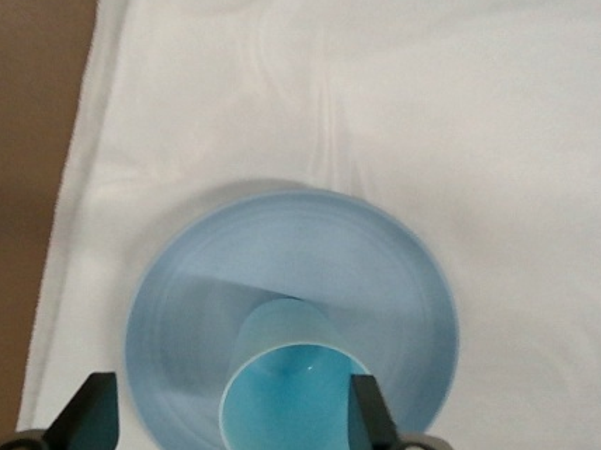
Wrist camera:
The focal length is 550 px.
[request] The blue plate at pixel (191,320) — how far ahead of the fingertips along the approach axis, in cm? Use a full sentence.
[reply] Along the gripper's pointing direction, the blue plate at pixel (191,320) lies ahead of the fingertips by 15.8 centimeters.
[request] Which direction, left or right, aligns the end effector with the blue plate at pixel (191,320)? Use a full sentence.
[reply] The blue plate at pixel (191,320) lies to the gripper's left.
